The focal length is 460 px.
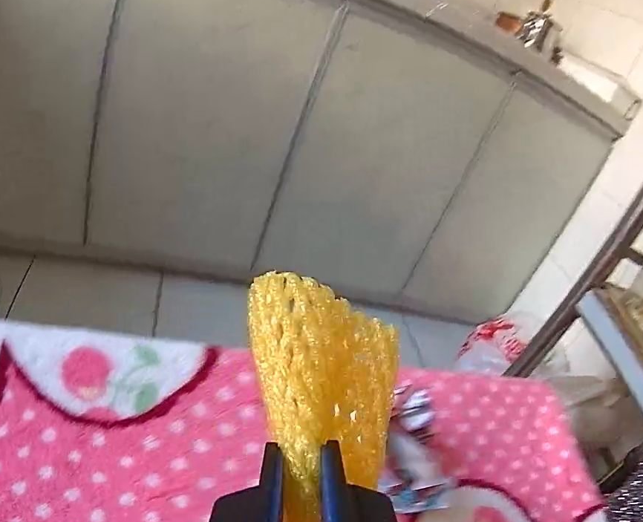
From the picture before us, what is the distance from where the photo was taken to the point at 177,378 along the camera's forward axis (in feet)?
0.795

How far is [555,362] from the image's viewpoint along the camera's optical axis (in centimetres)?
94.4

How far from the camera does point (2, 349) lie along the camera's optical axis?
0.208 m

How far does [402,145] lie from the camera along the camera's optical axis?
37.12 inches

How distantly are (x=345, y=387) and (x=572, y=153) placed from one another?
1.124 m

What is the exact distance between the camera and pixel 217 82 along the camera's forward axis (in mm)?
801

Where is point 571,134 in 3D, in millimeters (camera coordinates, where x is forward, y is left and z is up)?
(970, -602, 333)

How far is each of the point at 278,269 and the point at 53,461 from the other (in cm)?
91.2

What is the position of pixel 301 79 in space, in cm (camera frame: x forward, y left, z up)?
(82.6, 3.4, 35.0)

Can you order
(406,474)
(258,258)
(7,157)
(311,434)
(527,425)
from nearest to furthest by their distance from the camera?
(311,434)
(406,474)
(527,425)
(7,157)
(258,258)

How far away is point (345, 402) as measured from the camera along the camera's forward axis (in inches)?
4.74

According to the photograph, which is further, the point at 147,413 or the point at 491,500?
the point at 491,500

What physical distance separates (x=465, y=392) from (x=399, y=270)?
84.6 centimetres

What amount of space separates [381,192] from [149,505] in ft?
2.927

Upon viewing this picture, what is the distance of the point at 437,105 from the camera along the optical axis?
898 mm

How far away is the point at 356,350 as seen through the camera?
0.131 meters

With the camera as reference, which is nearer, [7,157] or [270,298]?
[270,298]

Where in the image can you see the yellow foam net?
[322,387]
